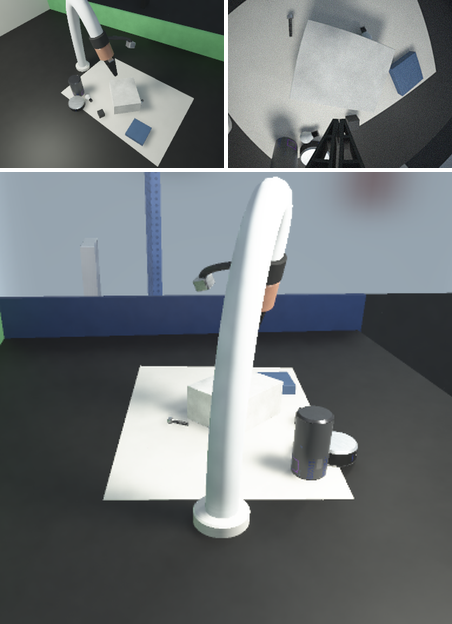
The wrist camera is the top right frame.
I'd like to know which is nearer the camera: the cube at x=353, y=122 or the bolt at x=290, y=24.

The bolt.

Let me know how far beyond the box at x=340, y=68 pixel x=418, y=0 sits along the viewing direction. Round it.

7 centimetres.

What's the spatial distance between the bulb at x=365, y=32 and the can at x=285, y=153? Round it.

33 centimetres.

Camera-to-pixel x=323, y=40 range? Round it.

20 centimetres.

